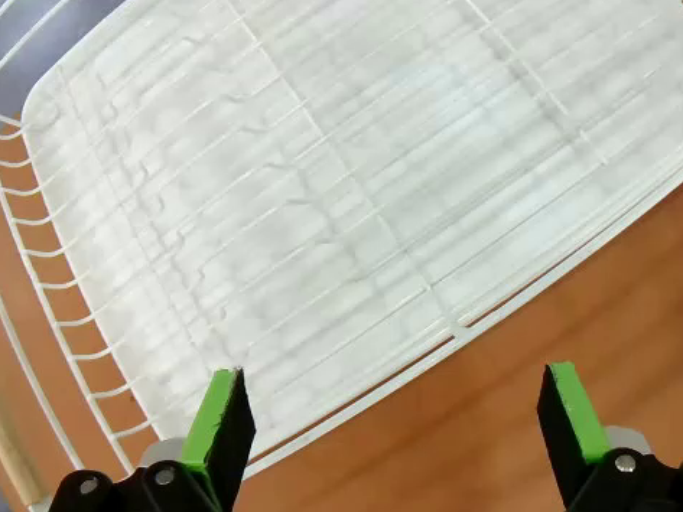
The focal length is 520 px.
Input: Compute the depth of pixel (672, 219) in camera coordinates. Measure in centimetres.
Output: About 26.1 cm
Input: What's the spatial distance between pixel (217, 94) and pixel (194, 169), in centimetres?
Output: About 5.2 cm
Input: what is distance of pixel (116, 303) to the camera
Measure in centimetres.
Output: About 33.2 cm
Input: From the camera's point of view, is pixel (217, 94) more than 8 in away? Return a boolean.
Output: True
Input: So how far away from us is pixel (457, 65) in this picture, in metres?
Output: About 0.295 m
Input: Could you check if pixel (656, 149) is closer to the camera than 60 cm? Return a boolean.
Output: True
